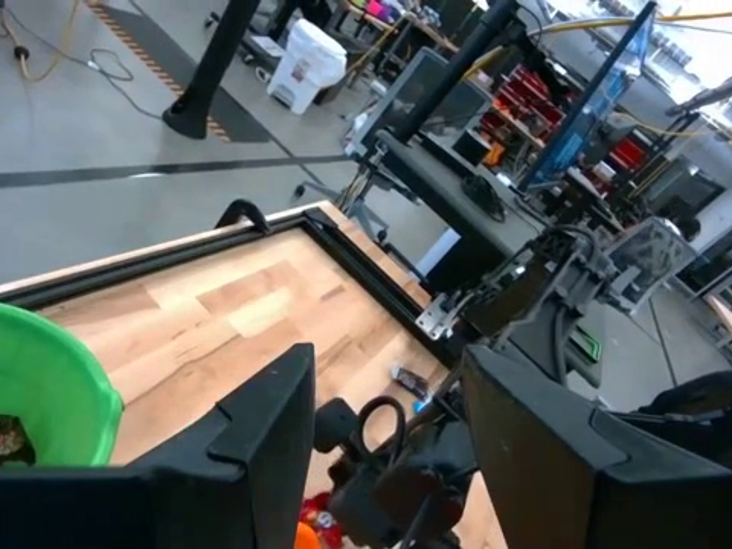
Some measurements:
**Camera distance of the surface at (124, 22)? [m]**
3.34 m

**I'd like the distance from the camera to the surface at (241, 147). [m]**
3.06 m

**what is distance of the surface at (500, 313) to the camera
[m]**
0.79 m

**is the camera less than 3.7 m away from the surface at (9, 93)
Answer yes or no.**
Yes

**Depth-wise, which is further back, the surface at (395, 285) or the surface at (671, 177)?**
The surface at (671, 177)

**How far is the surface at (500, 313) away from the surface at (671, 177)? [m]**
4.79 m

